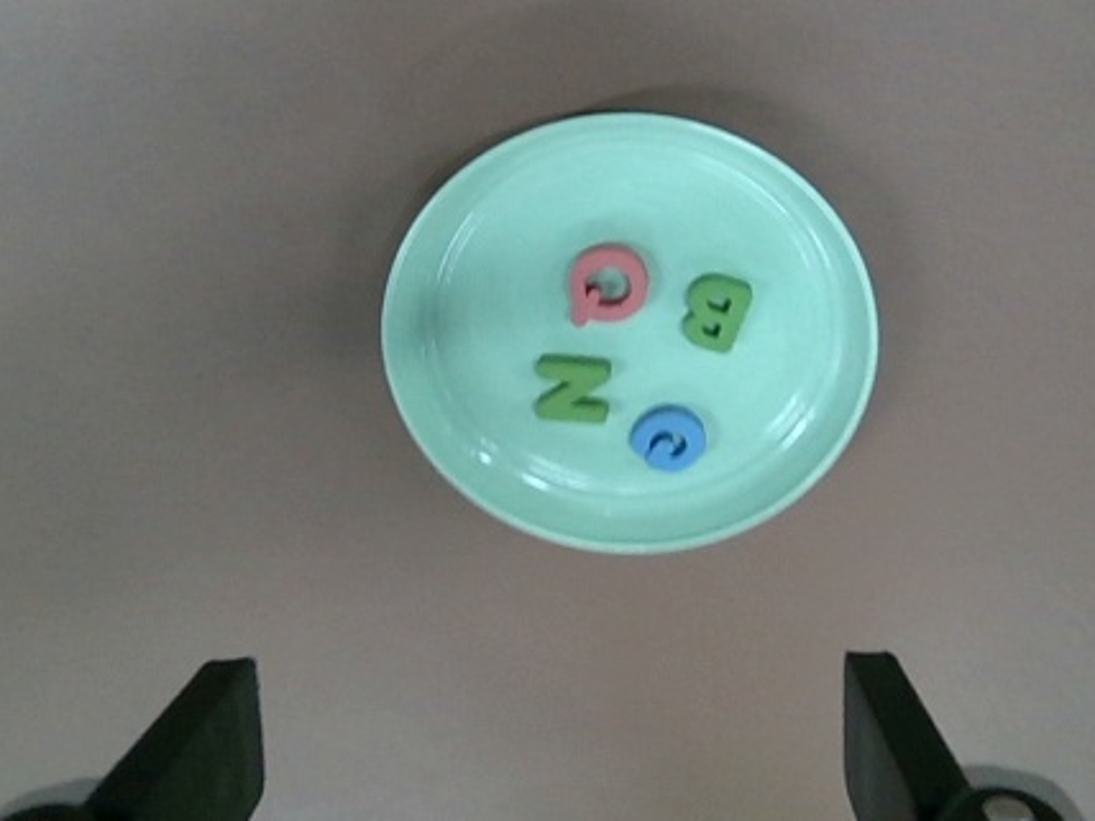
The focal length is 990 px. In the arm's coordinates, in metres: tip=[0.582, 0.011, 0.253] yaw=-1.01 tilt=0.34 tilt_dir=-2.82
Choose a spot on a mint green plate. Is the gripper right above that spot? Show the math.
Mint green plate: at (666, 187)
Spot straight below the gripper: (636, 188)
Error right in the image ≈ 0.012 m
Error up in the image ≈ 0.001 m
Image right, in the arm's axes = (cos(yaw), sin(yaw)) = (cos(-1.01), sin(-1.01)) = (0.532, -0.847)
Image up, in the arm's axes = (-sin(yaw), cos(yaw)) = (0.847, 0.532)
Move = error right × image right + error up × image up = 0.012 × (0.532, -0.847) + 0.001 × (0.847, 0.532) = (0.007, -0.010) m
Target = tip + move = (0.582, 0.011) + (0.007, -0.010) = (0.589, 0.001) m
Length of the move = √(0.007² + (-0.010)²) = 0.012 m
Lined up (within 0.02 m)? 0.012 < 0.02, so yes
